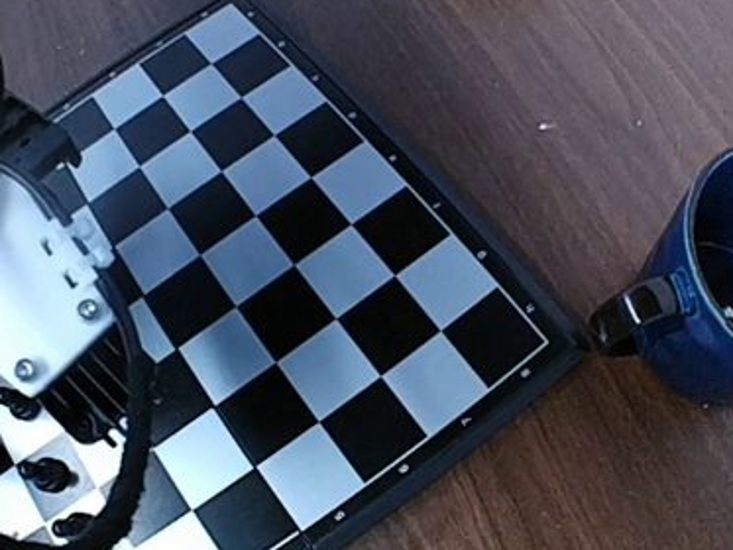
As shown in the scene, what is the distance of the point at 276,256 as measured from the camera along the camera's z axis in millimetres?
296

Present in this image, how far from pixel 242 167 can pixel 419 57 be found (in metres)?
0.12

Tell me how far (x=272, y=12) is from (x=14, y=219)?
22.7cm

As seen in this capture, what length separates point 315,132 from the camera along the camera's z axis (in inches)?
12.58

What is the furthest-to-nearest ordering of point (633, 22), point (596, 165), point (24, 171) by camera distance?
point (633, 22), point (596, 165), point (24, 171)

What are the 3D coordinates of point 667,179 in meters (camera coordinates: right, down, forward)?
(0.155, -0.048, 0.317)

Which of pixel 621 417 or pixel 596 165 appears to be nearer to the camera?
pixel 621 417

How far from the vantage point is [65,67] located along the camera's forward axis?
373 millimetres

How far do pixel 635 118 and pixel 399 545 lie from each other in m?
0.24

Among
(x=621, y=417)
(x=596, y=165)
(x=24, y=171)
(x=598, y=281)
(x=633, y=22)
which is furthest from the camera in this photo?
(x=633, y=22)

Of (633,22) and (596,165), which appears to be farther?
(633,22)

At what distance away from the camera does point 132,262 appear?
0.30 meters

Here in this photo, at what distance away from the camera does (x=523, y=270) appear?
11.27 inches

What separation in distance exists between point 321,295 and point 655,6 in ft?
0.89

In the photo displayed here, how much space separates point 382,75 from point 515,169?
0.295 feet

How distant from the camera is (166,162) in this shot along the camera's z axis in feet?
1.05

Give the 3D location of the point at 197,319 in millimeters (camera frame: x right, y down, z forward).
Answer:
(-74, 20, 288)

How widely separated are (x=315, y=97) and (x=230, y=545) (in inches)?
8.46

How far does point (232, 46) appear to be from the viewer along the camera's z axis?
0.34 metres

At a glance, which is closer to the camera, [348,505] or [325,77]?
[348,505]

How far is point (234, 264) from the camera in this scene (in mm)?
296

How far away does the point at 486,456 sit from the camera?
0.27 metres

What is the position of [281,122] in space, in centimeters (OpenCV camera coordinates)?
(-4.1, -7.5, 32.3)
